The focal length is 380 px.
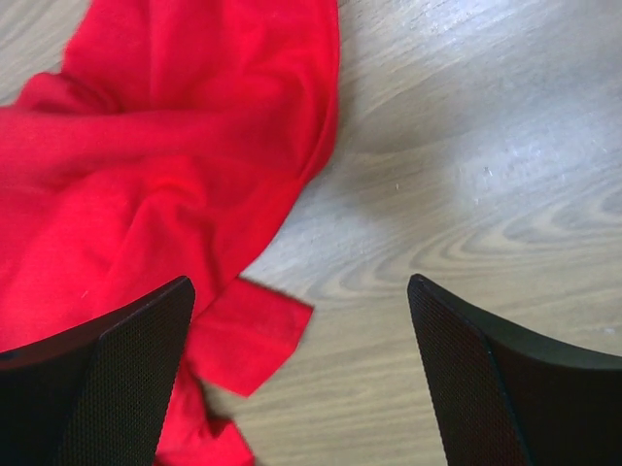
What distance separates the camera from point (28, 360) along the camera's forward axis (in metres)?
0.07

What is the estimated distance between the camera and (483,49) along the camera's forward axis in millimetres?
155

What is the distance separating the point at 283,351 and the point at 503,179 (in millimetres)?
153

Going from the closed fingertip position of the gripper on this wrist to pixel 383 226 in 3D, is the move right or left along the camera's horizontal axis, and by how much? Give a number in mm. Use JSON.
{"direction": "right", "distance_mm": 41}

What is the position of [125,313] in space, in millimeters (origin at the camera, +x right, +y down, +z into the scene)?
(-53, 22, 107)

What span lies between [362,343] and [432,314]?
110 mm

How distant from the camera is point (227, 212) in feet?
0.65

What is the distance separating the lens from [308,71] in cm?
16.9

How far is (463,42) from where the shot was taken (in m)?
0.15

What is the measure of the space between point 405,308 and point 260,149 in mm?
114

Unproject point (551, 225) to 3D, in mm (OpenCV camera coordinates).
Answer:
(110, -4, 176)

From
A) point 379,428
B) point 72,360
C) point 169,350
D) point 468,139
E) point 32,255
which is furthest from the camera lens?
point 379,428

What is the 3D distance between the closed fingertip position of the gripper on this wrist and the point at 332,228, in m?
0.06

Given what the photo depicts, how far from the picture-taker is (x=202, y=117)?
169 millimetres

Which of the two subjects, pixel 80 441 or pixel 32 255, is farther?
pixel 32 255

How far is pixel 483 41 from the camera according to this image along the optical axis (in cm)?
15.3

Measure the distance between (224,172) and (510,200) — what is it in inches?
5.36

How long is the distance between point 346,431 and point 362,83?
21.7 centimetres

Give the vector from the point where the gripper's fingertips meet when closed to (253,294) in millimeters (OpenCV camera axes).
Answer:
(-29, 15, 72)

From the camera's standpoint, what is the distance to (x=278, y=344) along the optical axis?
22.7 cm

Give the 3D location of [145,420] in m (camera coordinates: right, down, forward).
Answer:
(-0.048, 0.053, 0.107)

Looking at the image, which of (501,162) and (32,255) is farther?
(32,255)

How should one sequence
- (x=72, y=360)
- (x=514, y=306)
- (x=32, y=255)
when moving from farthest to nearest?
(x=32, y=255) → (x=514, y=306) → (x=72, y=360)

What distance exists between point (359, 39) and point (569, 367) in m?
0.15

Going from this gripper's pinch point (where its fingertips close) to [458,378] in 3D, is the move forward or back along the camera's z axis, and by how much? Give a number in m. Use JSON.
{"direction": "back", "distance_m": 0.049}

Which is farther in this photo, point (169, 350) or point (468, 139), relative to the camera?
point (468, 139)

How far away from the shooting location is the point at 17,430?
63 millimetres
